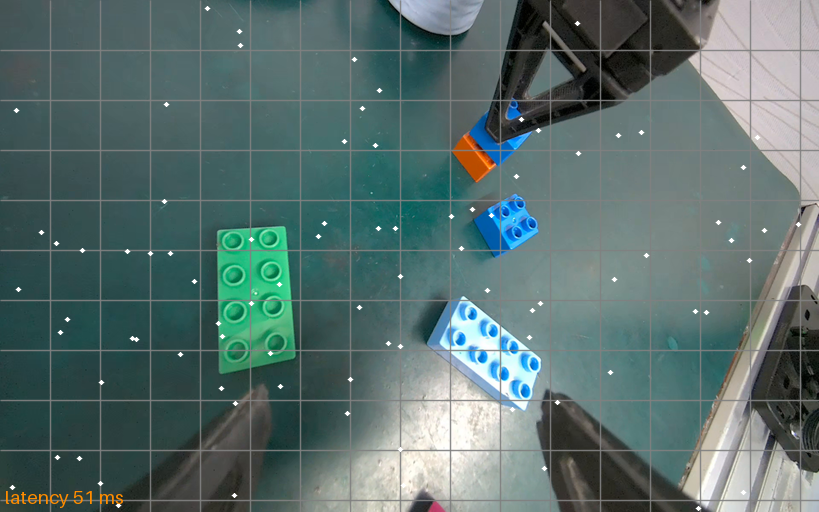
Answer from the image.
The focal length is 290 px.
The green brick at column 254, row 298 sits 5 inches from the camera.
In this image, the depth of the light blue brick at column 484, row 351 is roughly 6 inches.
